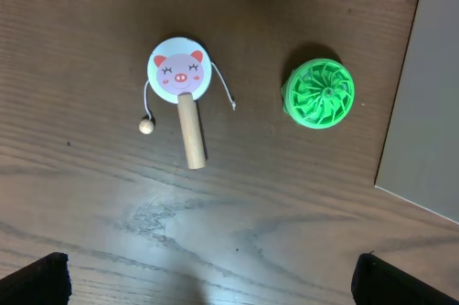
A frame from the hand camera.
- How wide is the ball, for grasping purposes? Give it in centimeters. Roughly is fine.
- 5 cm
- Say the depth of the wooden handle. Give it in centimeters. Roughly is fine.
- 23 cm
